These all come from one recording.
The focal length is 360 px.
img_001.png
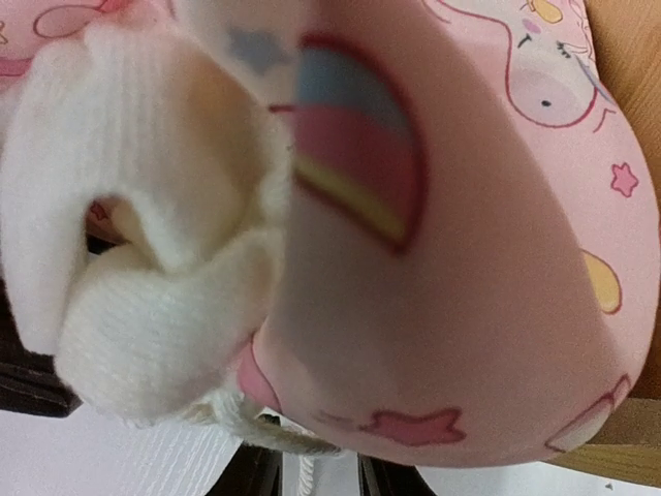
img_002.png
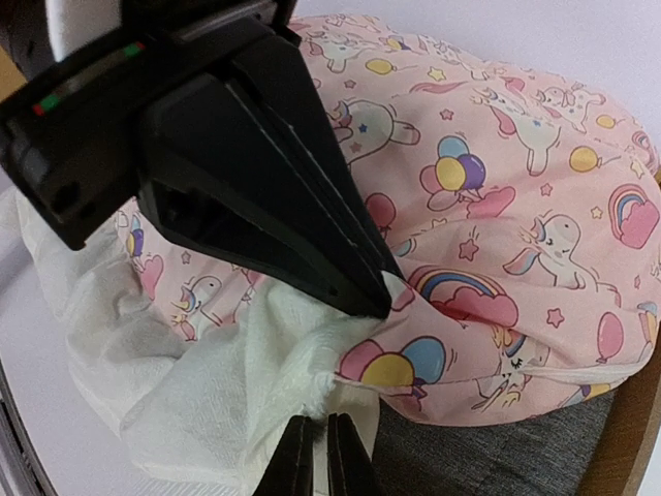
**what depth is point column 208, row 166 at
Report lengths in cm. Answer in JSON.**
{"result_cm": 7.0}

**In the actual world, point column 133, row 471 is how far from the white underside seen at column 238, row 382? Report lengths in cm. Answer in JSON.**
{"result_cm": 18.6}

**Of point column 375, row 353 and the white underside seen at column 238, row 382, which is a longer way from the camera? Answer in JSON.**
{"result": "white underside seen at column 238, row 382"}

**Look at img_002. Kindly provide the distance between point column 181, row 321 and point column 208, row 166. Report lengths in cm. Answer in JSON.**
{"result_cm": 12.2}

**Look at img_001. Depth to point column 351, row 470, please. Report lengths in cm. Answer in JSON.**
{"result_cm": 13.2}

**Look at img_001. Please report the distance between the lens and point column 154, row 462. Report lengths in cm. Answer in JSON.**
{"result_cm": 14.0}

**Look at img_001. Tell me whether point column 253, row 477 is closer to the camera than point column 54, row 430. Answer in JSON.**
{"result": true}

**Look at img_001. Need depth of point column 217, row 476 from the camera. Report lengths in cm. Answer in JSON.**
{"result_cm": 13.5}

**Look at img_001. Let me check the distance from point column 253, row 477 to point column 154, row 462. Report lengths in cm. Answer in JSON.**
{"result_cm": 11.7}

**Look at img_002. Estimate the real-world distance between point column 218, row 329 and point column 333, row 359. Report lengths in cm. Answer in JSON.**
{"result_cm": 7.4}

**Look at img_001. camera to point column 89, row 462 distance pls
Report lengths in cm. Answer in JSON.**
{"result_cm": 14.1}

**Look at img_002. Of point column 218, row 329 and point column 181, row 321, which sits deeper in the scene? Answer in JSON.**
{"result": "point column 181, row 321"}

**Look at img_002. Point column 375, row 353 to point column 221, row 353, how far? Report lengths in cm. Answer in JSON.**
{"result_cm": 7.1}

